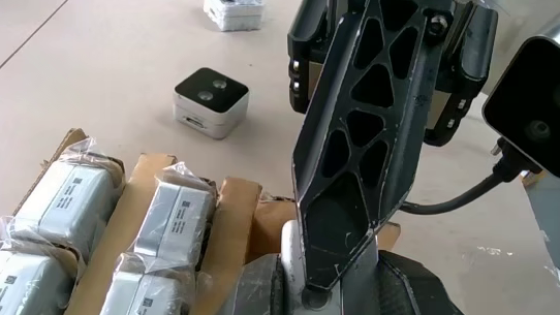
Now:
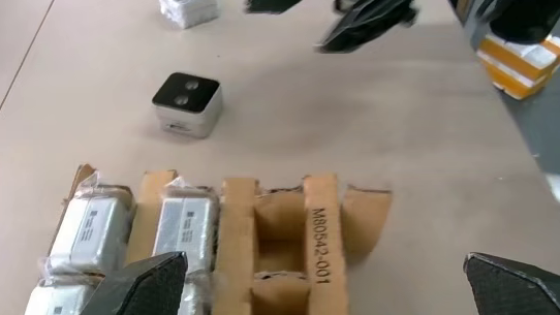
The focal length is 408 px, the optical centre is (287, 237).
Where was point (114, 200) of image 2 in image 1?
[103, 172]
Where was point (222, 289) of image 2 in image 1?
[203, 296]
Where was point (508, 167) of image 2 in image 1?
[521, 243]
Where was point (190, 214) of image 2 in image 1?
[186, 204]
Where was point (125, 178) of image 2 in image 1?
[121, 155]
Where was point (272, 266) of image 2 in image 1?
hidden
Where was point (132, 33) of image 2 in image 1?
[169, 22]
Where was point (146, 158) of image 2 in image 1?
[151, 143]
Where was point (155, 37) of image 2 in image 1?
[191, 32]
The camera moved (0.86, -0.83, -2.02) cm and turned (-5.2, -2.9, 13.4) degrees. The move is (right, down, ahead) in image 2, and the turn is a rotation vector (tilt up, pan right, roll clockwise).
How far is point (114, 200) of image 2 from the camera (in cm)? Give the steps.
Same point in image 1: (103, 172)
Lens distortion: small
Corrected for the turn = (103, 172) rotated by (5.2, 2.9, -13.4) degrees = (111, 178)
Shift in y = 178 - 200 = -22 px
Pixels from centre = 178 - 237 = -59 px
Depth = (focal length * move down - pixels from centre * move ahead) / shift = (408 * (-0.83) - (-59) * (-2.02)) / (-22) = (-338.64 - 119.18) / (-22) = -457.82 / (-22) = 20.8 cm
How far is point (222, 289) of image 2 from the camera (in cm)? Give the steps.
Same point in image 1: (203, 296)
Lens distortion: small
Corrected for the turn = (203, 296) rotated by (5.2, 2.9, -13.4) degrees = (236, 274)
Shift in y = 274 - 289 = -15 px
Pixels from centre = 274 - 237 = 37 px
Depth = (focal length * move down - pixels from centre * move ahead) / shift = (408 * (-0.83) - 37 * (-2.02)) / (-15) = (-338.64 - (-74.74)) / (-15) = -263.9 / (-15) = 17.6 cm
